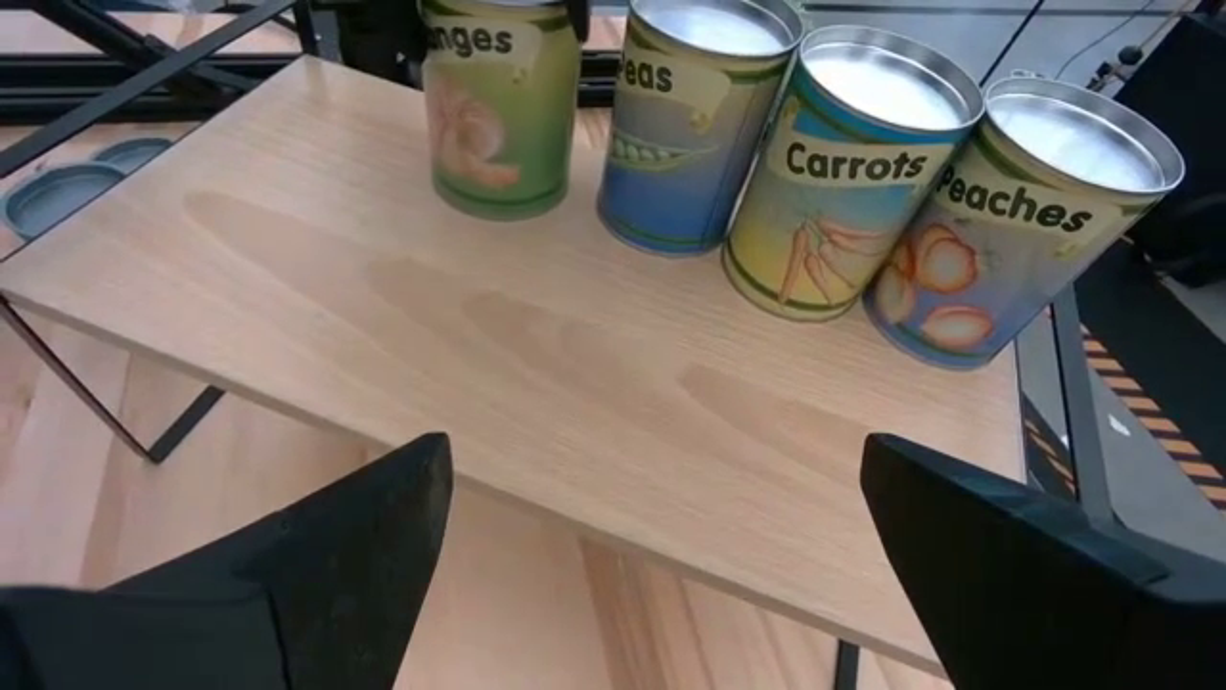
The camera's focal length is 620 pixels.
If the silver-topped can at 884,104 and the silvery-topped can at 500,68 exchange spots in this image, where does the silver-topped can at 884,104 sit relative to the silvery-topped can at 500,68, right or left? Left.
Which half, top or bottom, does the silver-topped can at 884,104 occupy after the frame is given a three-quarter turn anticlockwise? Bottom.
